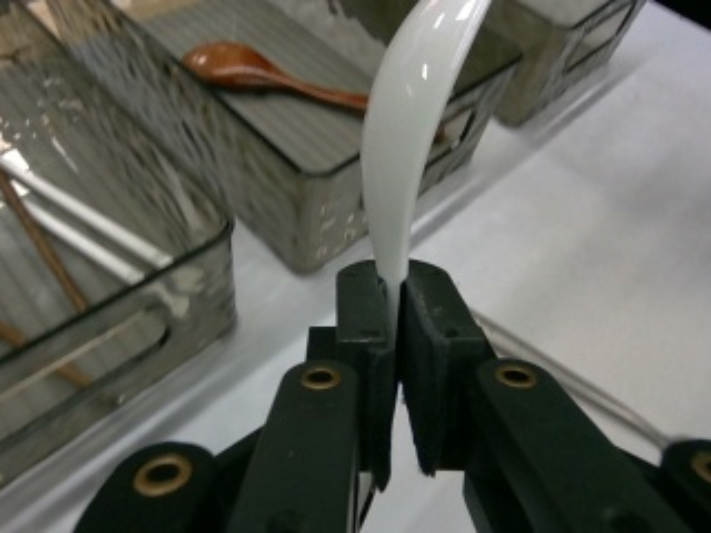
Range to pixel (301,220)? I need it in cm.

~21.0 cm

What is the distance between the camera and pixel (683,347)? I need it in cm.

~26.0 cm

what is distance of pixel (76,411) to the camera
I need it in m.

~0.177 m

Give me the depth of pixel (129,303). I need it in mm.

~153 mm

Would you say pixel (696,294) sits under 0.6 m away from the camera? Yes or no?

yes

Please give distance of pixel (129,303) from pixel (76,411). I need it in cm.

~5.8 cm

